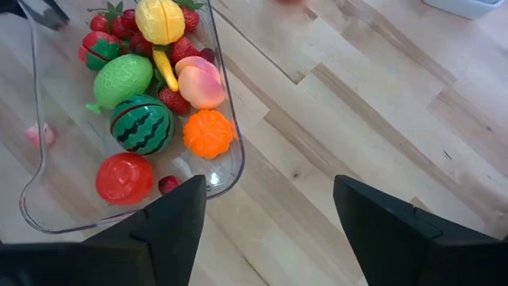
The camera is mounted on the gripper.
### Does the striped melon ball at pixel (141, 125) come in narrower than 100 mm? Return JSON.
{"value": true}

### On screen, must the red ball at pixel (124, 179) move down or up to reach the striped melon ball at pixel (141, 125)? Return JSON.
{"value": "up"}

### what sideways direction should the striped melon ball at pixel (141, 125) move in to be centred in the image horizontally? Return JSON.
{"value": "right"}

